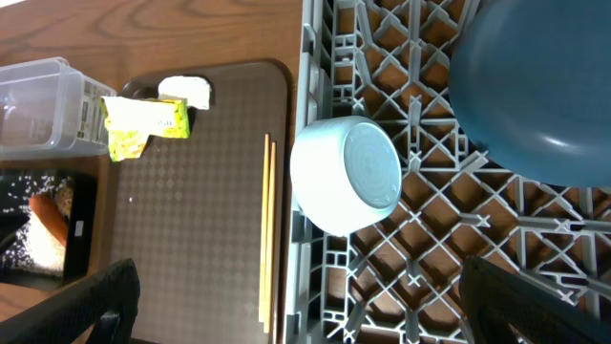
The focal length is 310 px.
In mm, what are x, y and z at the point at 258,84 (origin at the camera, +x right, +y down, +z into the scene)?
(-62, -120, 435)

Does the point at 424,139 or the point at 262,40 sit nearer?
the point at 424,139

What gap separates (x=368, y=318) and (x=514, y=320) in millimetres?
303

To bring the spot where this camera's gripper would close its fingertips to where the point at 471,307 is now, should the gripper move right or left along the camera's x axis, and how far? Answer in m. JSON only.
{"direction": "right", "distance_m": 0.047}

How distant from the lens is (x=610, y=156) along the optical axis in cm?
22.5

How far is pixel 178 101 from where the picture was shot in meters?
0.428

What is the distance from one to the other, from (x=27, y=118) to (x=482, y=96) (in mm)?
752

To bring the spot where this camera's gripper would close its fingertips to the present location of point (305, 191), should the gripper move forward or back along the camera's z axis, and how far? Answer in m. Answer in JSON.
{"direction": "forward", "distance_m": 0.181}

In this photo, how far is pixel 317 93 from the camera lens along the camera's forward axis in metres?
0.342

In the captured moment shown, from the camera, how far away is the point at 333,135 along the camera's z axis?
269 mm

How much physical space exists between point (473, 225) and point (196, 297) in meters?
0.358

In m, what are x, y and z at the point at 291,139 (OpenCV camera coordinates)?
(-0.014, -0.041, 0.410)

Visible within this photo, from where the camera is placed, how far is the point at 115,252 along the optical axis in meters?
0.474

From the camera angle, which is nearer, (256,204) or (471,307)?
(471,307)

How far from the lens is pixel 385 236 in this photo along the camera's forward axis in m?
0.340

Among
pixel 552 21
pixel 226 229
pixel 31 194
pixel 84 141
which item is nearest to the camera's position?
pixel 552 21

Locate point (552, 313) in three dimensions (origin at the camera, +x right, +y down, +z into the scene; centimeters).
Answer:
(5.0, 2.9, 6.2)

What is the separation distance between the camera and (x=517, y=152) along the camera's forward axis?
0.254 metres

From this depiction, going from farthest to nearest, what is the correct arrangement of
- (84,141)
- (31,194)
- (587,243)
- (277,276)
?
(31,194), (84,141), (277,276), (587,243)

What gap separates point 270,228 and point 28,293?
0.470m

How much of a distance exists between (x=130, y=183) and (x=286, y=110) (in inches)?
10.94

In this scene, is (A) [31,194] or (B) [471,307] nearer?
(B) [471,307]

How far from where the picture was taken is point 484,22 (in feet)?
0.880

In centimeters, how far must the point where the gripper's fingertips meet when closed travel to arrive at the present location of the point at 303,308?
23.2

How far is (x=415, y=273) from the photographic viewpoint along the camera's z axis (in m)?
0.326

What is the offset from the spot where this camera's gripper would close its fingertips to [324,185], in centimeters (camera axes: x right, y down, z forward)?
(1.9, -2.2, 17.3)

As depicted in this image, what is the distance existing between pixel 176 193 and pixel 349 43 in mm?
321
